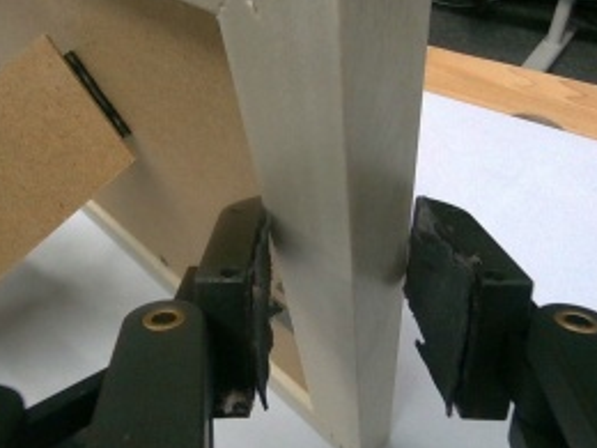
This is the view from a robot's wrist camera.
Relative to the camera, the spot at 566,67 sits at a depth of 1.49m.
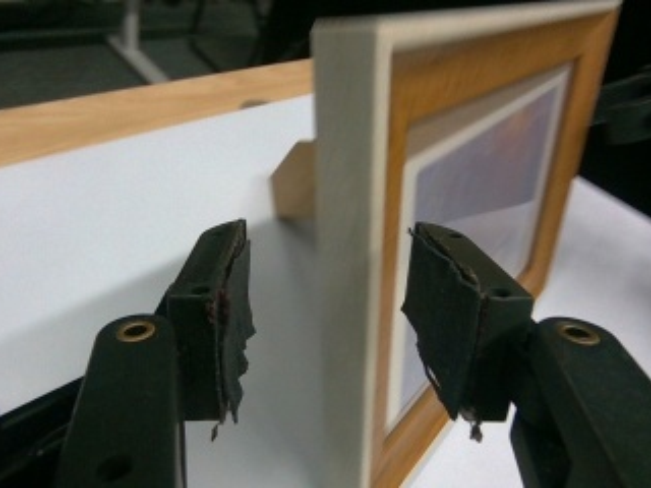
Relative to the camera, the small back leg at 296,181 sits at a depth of 0.33m.
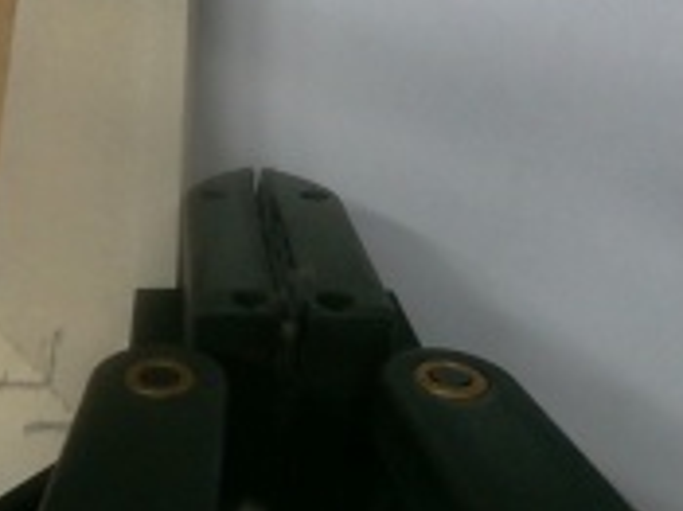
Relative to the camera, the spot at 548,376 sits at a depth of 0.12m.
